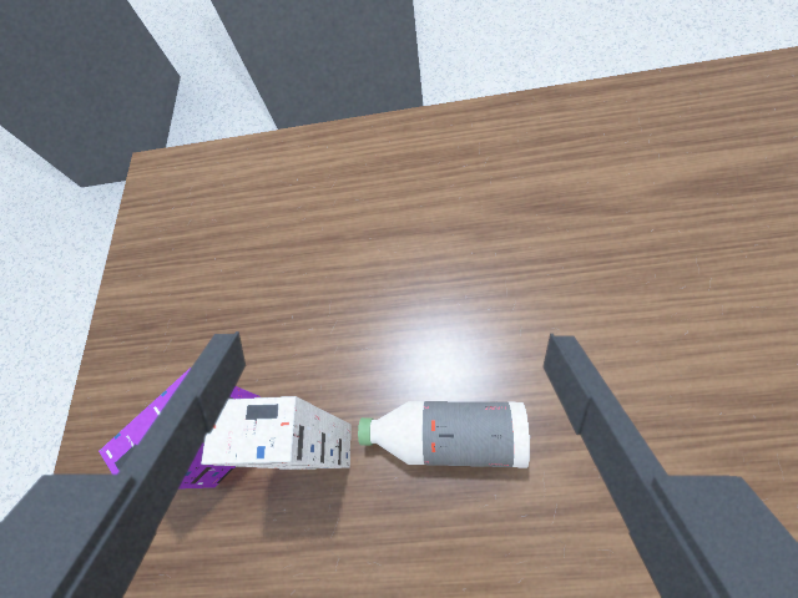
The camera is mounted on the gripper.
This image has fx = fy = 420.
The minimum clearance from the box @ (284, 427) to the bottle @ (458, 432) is 1.9 cm.
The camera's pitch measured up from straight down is 25 degrees.
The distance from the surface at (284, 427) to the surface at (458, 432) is 18.4 cm.
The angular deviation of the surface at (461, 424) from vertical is 80 degrees.
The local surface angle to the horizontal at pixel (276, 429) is 0 degrees.
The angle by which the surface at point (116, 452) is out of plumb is 90 degrees.
